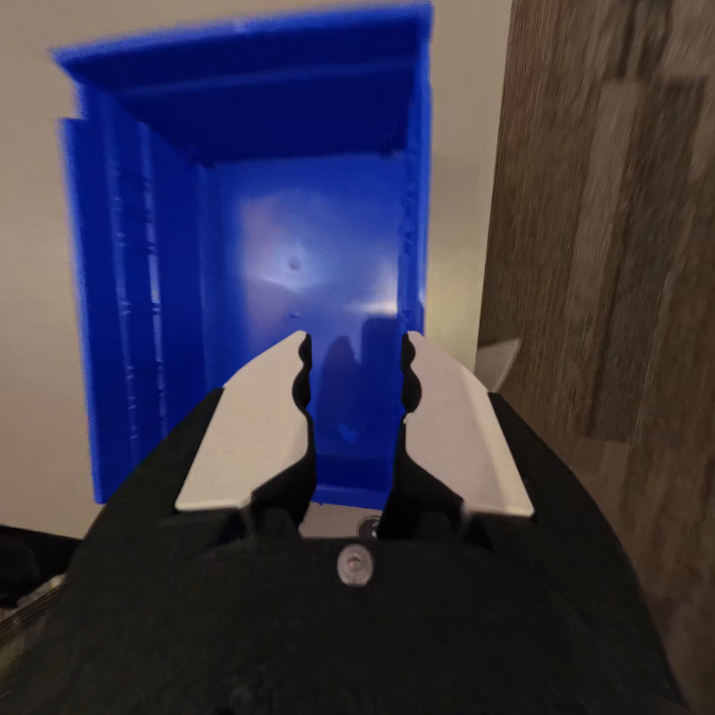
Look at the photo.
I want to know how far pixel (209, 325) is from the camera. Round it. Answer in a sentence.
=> The image puts pixel (209, 325) at a depth of 28 centimetres.
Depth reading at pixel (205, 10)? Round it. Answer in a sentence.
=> Pixel (205, 10) appears at a camera distance of 25 centimetres.
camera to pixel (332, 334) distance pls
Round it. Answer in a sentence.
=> Seen from the camera, pixel (332, 334) lies at a depth of 27 centimetres.
